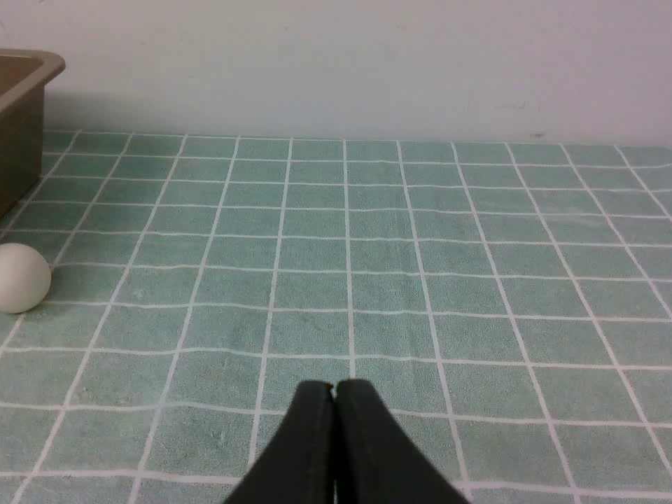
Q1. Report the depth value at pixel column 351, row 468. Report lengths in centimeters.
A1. 9.0 centimeters

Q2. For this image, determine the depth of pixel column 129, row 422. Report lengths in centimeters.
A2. 30.8 centimeters

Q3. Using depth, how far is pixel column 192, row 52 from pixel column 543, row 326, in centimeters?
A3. 37.4 centimeters

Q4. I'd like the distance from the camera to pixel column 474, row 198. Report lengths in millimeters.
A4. 500 millimeters

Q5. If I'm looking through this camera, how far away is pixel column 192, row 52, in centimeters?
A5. 55.4 centimeters

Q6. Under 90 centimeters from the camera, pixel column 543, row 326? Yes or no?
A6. yes

